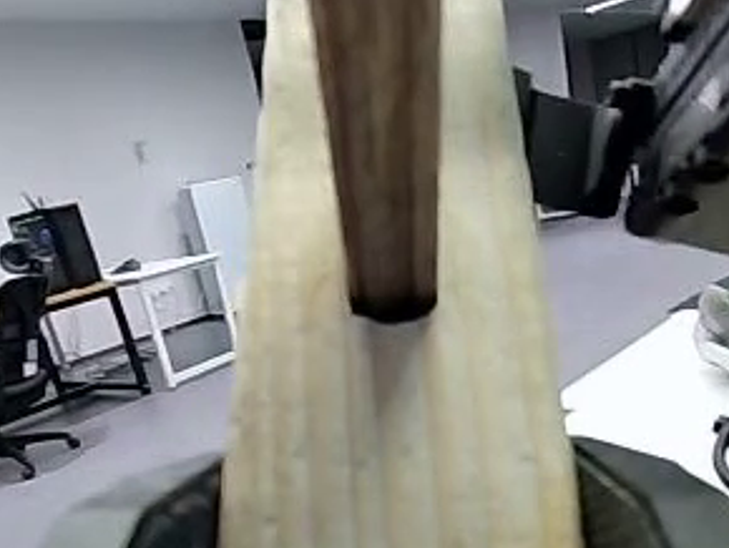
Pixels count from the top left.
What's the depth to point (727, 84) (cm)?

16.7

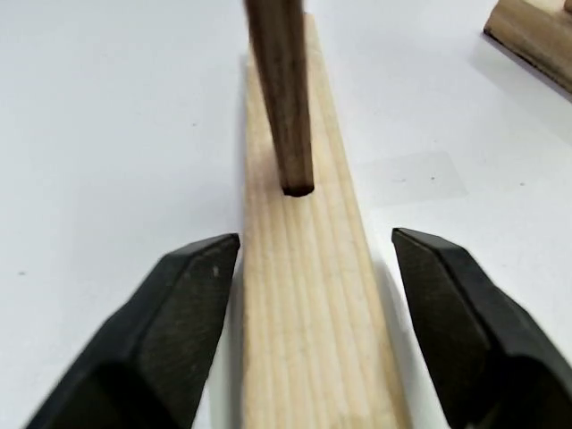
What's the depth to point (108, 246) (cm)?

11.9

